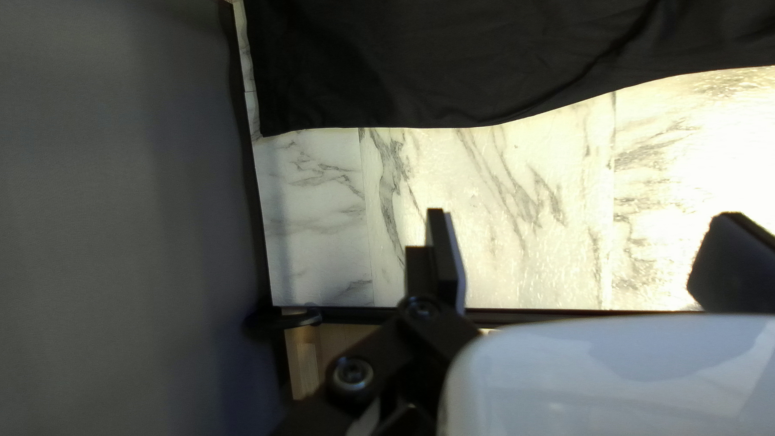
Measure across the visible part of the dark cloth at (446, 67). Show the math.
Actual size: about 55.5 cm
Edge pixels: (254, 67), (729, 67)
Apparent size = 729 - 254 = 475 px
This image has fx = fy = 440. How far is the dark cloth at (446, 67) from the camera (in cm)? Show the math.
Distance = focal length * actual size / apparent size = 440 * 55.5 / 475 = 51.4 cm
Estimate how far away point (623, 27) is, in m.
0.476
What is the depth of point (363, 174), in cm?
57.9
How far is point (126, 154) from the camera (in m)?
0.441
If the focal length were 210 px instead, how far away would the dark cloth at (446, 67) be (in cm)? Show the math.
Distance = focal length * actual size / apparent size = 210 * 55.5 / 475 = 24.5 cm
